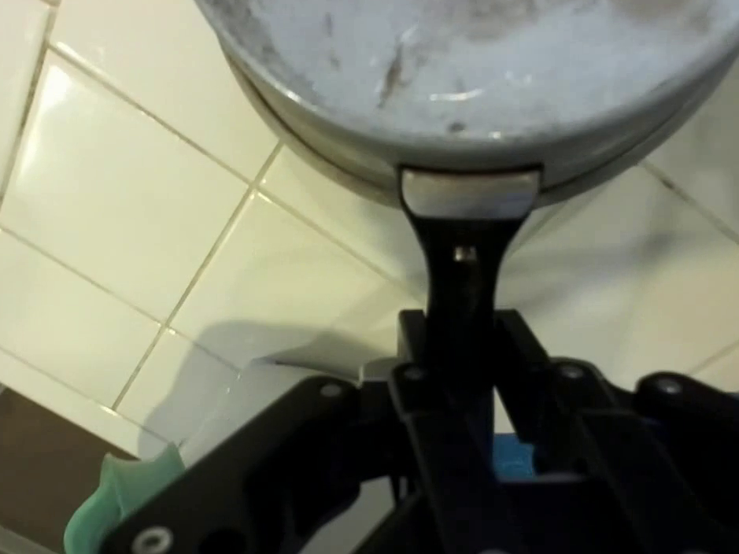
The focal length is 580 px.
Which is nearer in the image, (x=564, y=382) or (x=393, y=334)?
(x=564, y=382)

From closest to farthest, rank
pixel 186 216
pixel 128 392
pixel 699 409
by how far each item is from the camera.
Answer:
pixel 699 409 < pixel 186 216 < pixel 128 392

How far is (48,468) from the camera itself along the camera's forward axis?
2279mm

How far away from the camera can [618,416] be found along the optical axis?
10.4 centimetres

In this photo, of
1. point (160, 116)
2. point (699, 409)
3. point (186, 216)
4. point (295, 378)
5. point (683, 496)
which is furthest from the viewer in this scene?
point (295, 378)

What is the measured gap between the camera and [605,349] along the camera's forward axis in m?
0.289

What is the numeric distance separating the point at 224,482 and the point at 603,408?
70mm

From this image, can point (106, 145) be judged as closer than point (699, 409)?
No

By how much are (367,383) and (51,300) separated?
0.898 ft

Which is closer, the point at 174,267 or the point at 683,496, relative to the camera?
the point at 683,496

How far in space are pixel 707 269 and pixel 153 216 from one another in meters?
0.260

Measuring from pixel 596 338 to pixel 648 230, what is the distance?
0.063 metres

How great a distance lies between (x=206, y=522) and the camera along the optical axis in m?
0.084

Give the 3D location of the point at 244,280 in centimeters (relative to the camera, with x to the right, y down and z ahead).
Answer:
(-6.6, 0.2, 30.1)

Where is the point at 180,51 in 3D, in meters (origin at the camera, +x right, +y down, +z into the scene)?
(-0.078, -0.093, 0.237)

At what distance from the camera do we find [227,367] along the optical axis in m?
0.341

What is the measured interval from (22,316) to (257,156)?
19.8 cm

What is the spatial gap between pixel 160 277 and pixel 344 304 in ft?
0.332

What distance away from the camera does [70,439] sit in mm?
2143

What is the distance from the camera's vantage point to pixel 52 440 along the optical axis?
2.160 m

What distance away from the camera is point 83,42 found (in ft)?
0.793

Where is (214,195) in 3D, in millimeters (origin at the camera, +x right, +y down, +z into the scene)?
(-74, -39, 274)

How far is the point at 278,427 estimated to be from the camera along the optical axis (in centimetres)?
10.6
